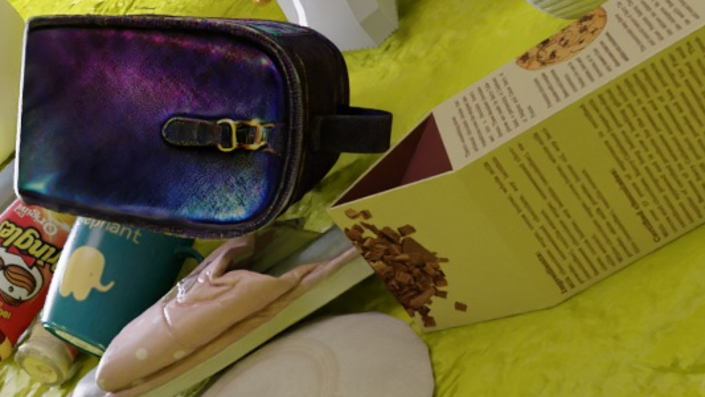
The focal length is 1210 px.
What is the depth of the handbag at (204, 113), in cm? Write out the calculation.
Edge pixels: (18, 113), (392, 132)
True size ≈ 24.0 cm
Apparent size = √((392 − 18)² + (132 − 113)²) = 374 px
Distance from the camera = focal length × true size ÷ apparent size = 1210 × 24.0 ÷ 374 = 77.6 cm
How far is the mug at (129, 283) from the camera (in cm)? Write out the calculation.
Edge pixels: (142, 229), (91, 354)
True size ≈ 9.4 cm
Apparent size = √((142 − 91)² + (354 − 229)²) = 135 px
Distance from the camera = focal length × true size ÷ apparent size = 1210 × 9.4 ÷ 135 = 84.3 cm
